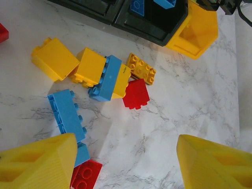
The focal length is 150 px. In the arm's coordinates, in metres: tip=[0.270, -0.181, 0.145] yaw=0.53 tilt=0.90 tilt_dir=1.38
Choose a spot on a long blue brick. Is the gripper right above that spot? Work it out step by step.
Long blue brick: at (65, 114)
Spot straight below the gripper: (69, 127)
Error right in the image ≈ -0.006 m
Error up in the image ≈ 0.015 m
Image right, in the arm's axes = (cos(yaw), sin(yaw)) = (cos(0.53), sin(0.53)) = (0.863, 0.506)
Image up, in the arm's axes = (-sin(yaw), cos(yaw)) = (-0.506, 0.863)
Move = error right * image right + error up * image up = -0.006 * (0.863, 0.506) + 0.015 * (-0.506, 0.863) = (-0.013, 0.010) m
New position = tip + move = (0.270, -0.181) + (-0.013, 0.010) = (0.257, -0.171) m
Length of the move = sqrt((-0.013)^2 + 0.010^2) = 0.016 m
Lined up (within 0.02 m)? 0.016 < 0.02, so yes
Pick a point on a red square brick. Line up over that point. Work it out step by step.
Red square brick: at (136, 93)
Spot straight below the gripper: (69, 127)
Error right in the image ≈ 0.099 m
Error up in the image ≈ 0.046 m
Image right, in the arm's axes = (cos(yaw), sin(yaw)) = (cos(0.53), sin(0.53)) = (0.863, 0.506)
Image up, in the arm's axes = (-sin(yaw), cos(yaw)) = (-0.506, 0.863)
Move = error right * image right + error up * image up = 0.099 * (0.863, 0.506) + 0.046 * (-0.506, 0.863) = (0.062, 0.090) m
New position = tip + move = (0.270, -0.181) + (0.062, 0.090) = (0.332, -0.091) m
Length of the move = sqrt(0.062^2 + 0.090^2) = 0.109 m
Lined up to begin with (within 0.02 m)? 0.109 >= 0.02, so no
